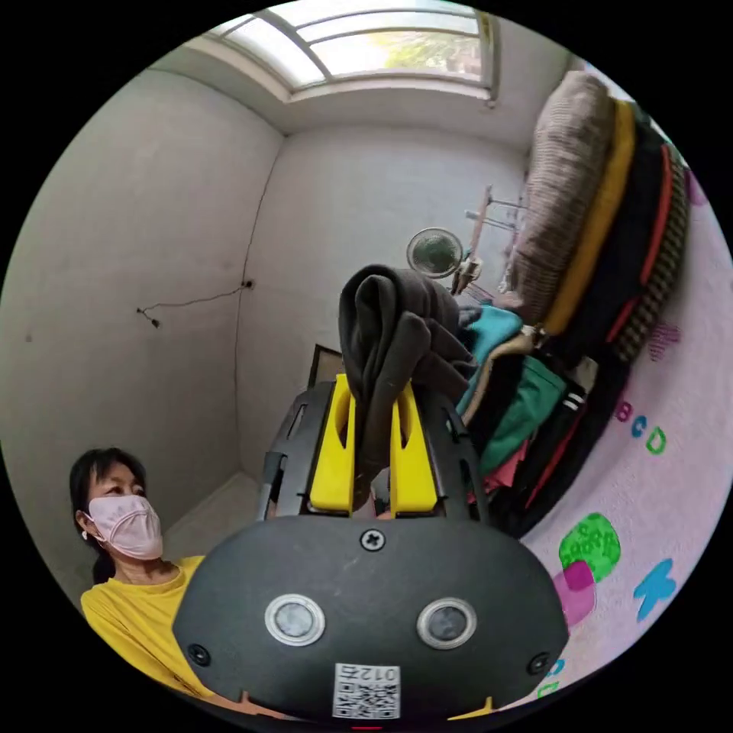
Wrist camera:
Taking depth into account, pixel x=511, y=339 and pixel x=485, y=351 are 0.053 m apart.
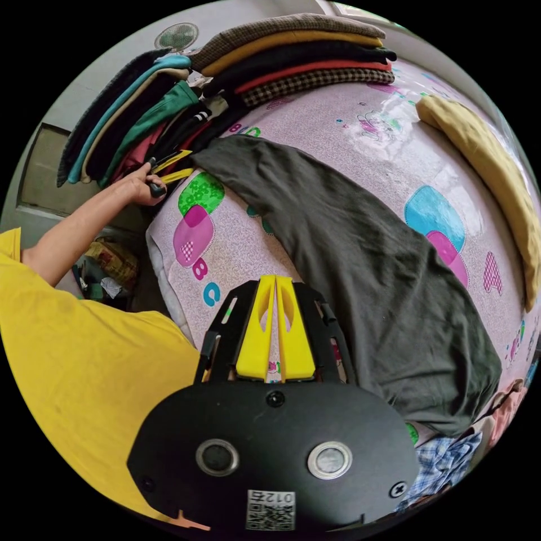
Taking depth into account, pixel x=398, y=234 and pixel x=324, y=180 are 0.174 m apart.
